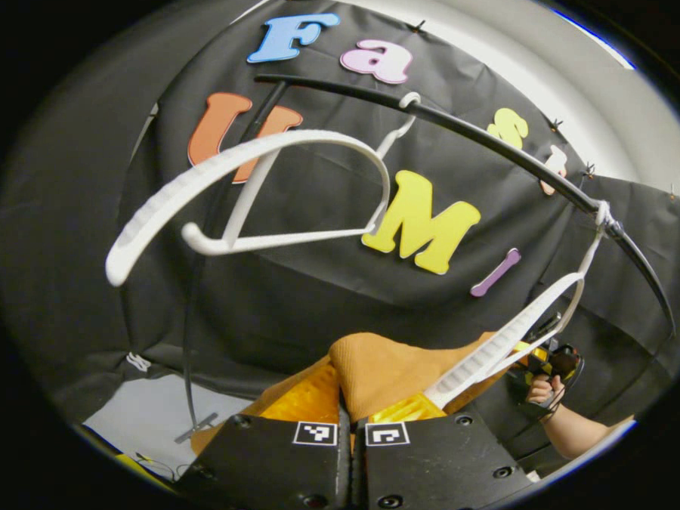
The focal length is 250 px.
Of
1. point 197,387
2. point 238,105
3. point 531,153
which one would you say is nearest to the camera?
point 238,105

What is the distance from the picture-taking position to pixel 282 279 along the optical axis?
699 mm

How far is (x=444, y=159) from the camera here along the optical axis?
2.015 feet

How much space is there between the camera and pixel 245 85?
18.67 inches

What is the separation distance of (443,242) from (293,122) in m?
0.593

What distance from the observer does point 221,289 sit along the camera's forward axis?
0.700m

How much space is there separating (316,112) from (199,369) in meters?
1.322

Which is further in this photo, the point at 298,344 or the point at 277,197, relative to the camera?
the point at 298,344

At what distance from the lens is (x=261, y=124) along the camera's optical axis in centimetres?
23.7

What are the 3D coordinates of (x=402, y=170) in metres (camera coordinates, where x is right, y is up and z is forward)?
(0.169, 0.266, 0.614)

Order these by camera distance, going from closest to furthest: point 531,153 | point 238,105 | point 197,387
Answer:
point 238,105
point 531,153
point 197,387

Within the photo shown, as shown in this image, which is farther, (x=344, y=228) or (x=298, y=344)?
(x=298, y=344)

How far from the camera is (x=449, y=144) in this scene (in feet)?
1.957

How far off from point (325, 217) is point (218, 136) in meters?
0.402

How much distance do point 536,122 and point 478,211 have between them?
0.544 m

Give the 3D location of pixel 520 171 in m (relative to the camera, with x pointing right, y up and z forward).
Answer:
(0.649, 0.346, 0.644)

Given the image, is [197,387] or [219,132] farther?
[197,387]

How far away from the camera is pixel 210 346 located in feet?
2.781

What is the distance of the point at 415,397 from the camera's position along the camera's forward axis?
0.086m

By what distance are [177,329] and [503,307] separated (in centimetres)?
137.8

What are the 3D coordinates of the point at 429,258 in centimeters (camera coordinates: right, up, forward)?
(28.5, -1.1, 73.2)

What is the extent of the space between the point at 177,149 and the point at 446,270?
959 mm

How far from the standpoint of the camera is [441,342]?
838mm
